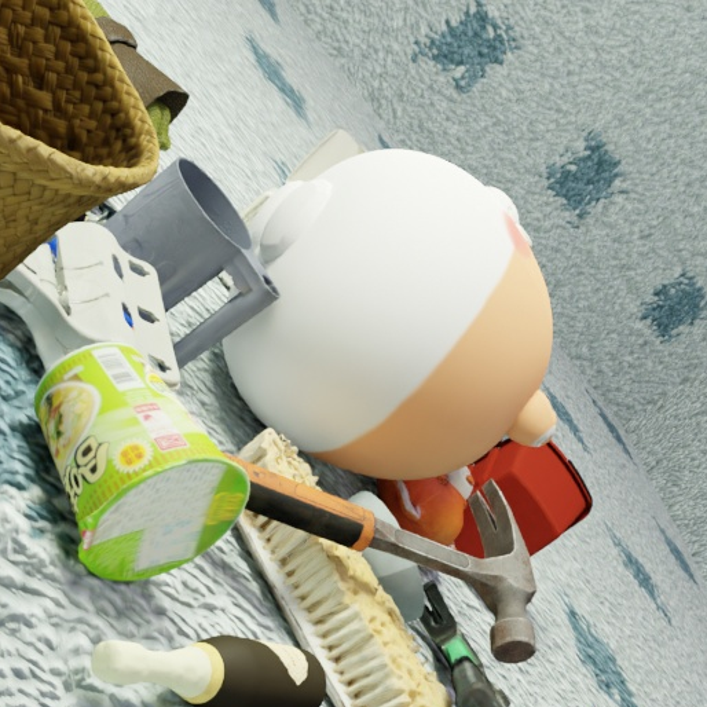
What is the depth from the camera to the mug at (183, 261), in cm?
92.2
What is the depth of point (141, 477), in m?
0.65
